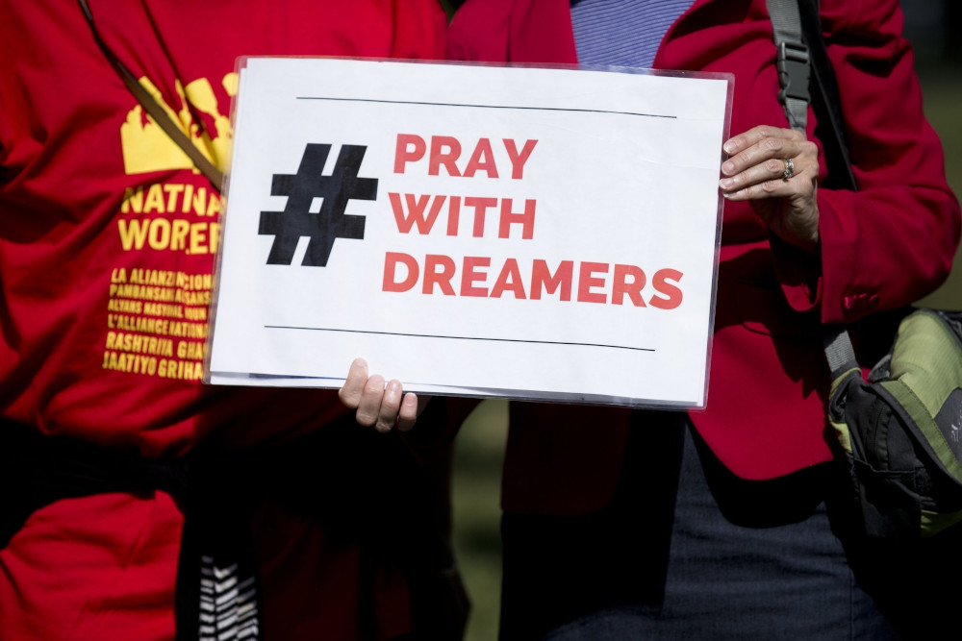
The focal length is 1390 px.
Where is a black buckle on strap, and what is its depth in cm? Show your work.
Position in the image: (793, 71)
Edge pixels: (791, 42), (796, 99)
Span in pixels = sqrt((796 - 791)^2 + (99 - 42)^2) = 57 px
Physical span ≈ 5.2 cm
Depth = focal length * physical span / span in pixels = 1390 * 5.2 / 57 = 126.8 cm
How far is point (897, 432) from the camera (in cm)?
121.5
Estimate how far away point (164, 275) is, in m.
1.268
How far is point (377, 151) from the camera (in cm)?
121.3
